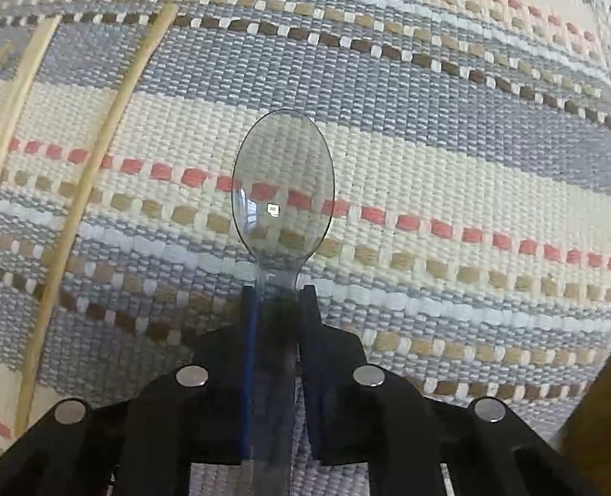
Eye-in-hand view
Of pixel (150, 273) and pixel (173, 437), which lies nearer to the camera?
Pixel (173, 437).
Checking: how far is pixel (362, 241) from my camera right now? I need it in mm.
Around 138 millimeters.
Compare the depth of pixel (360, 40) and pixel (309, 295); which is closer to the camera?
Pixel (309, 295).
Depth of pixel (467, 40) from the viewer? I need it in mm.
Around 150 millimeters.
